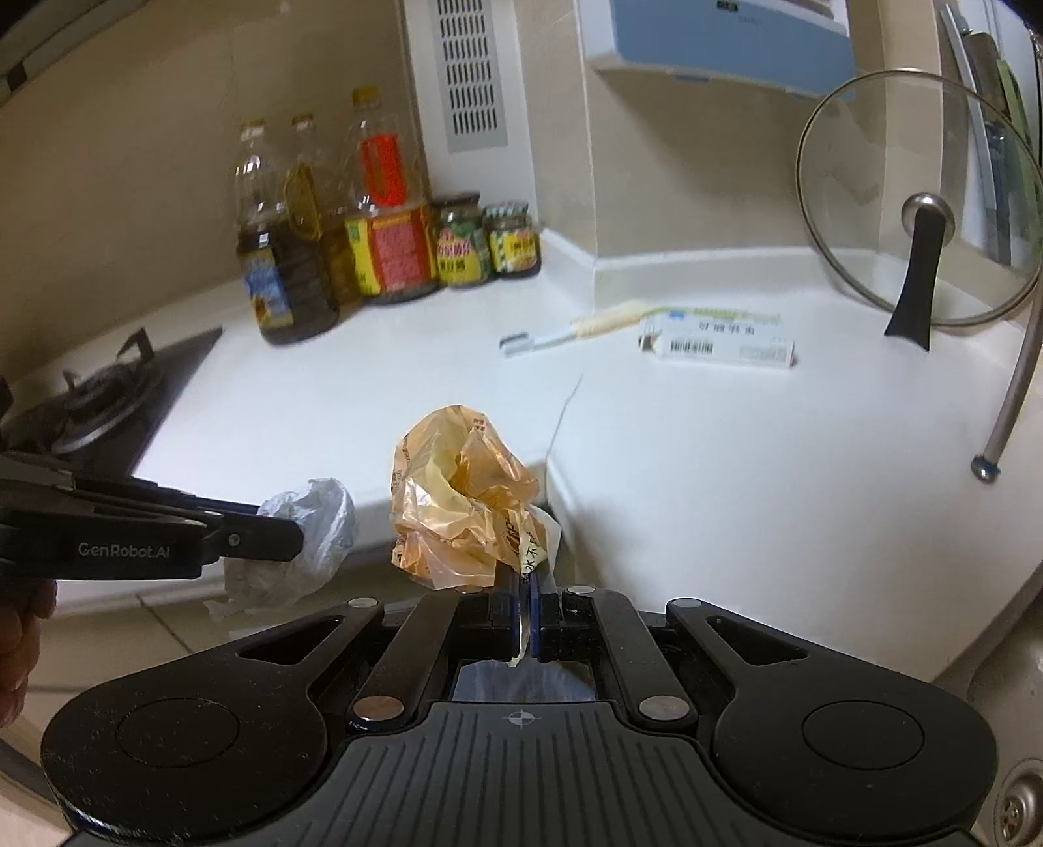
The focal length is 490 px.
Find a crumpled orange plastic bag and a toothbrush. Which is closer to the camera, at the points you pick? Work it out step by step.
Crumpled orange plastic bag: pixel (460, 505), depth: about 13.7 cm
Toothbrush: pixel (604, 322), depth: about 46.8 cm
Comparison: 13.7 < 46.8
Closer to the camera: crumpled orange plastic bag
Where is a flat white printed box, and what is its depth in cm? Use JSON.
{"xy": [724, 341], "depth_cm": 39.0}
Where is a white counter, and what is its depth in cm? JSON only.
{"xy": [392, 404], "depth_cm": 39.9}
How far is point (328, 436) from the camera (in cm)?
37.0
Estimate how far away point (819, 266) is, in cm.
51.9
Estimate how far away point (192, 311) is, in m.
0.681
